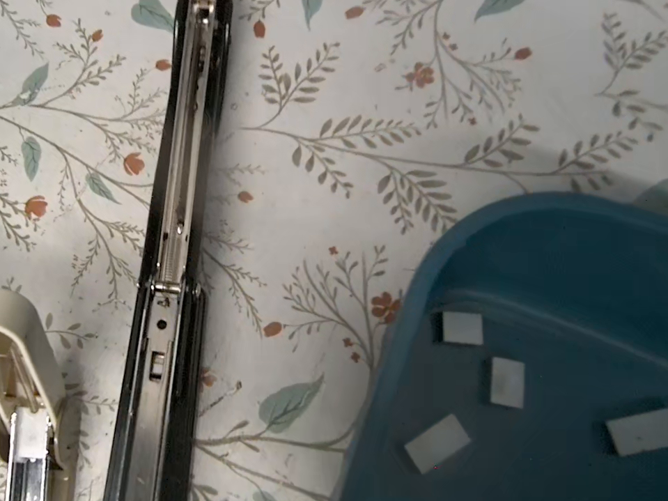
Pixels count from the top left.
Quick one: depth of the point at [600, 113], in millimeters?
about 277 mm
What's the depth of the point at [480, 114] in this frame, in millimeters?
about 265 mm
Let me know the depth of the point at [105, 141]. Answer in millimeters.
about 220 mm
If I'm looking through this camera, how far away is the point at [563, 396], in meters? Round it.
about 0.22 m
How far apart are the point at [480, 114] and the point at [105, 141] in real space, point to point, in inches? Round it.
about 7 in
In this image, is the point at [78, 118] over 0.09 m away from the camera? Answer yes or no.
yes
